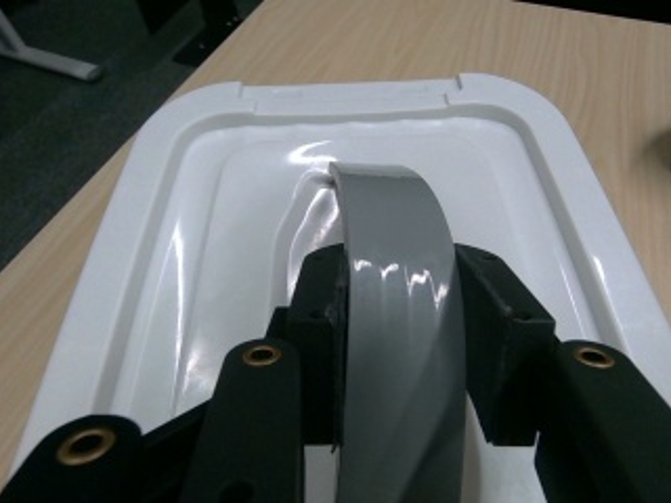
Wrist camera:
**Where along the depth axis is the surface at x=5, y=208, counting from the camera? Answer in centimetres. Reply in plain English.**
From the lens, the surface at x=5, y=208 is about 129.8 cm away.

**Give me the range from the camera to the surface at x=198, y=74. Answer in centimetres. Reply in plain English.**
In this image, the depth of the surface at x=198, y=74 is roughly 43.6 cm.

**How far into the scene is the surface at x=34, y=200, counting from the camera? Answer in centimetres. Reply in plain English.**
Seen from the camera, the surface at x=34, y=200 lies at a depth of 130.4 cm.

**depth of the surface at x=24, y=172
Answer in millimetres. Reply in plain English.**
In this image, the depth of the surface at x=24, y=172 is roughly 1373 mm.

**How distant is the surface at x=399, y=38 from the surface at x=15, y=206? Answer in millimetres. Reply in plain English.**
The distance separating the surface at x=15, y=206 and the surface at x=399, y=38 is roughly 1278 mm.

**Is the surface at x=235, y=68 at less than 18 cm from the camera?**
No.

